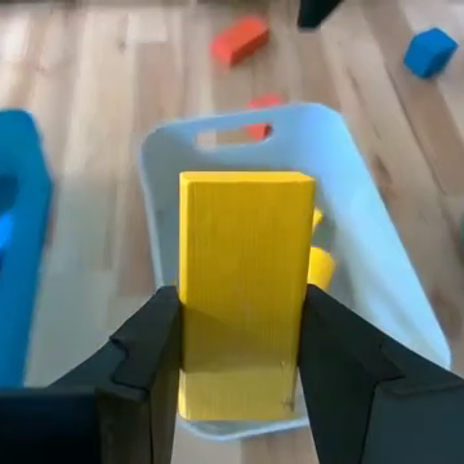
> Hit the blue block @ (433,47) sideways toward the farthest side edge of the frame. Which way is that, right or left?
left
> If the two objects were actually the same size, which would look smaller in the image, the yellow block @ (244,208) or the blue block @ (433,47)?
the blue block
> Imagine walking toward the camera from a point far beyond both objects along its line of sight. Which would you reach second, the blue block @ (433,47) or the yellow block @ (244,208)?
the yellow block
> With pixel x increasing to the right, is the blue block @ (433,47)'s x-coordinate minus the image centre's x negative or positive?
positive
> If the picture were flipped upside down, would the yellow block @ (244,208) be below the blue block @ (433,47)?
no
